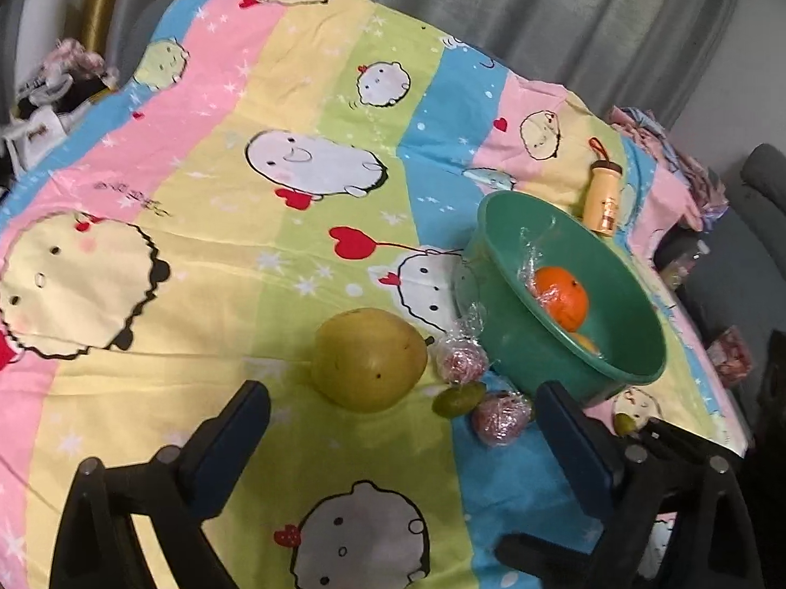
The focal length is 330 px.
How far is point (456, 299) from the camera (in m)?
0.256
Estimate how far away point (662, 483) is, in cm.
5.2
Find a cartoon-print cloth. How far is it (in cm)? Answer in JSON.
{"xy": [200, 240], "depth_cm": 20.5}
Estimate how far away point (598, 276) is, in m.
0.314
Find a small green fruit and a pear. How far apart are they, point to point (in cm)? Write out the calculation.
Small green fruit: at (458, 400), depth ≈ 18.8 cm
Pear: at (371, 360), depth ≈ 14.9 cm
Difference in the image plane ≈ 5.7 cm
Depth difference = 18.8 - 14.9 = 3.9 cm
Straight-line distance = √(difference in the image plane² + depth difference²) = √(5.7² + 3.9²) = 6.9 cm
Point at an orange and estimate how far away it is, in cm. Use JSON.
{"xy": [561, 297], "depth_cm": 26.0}
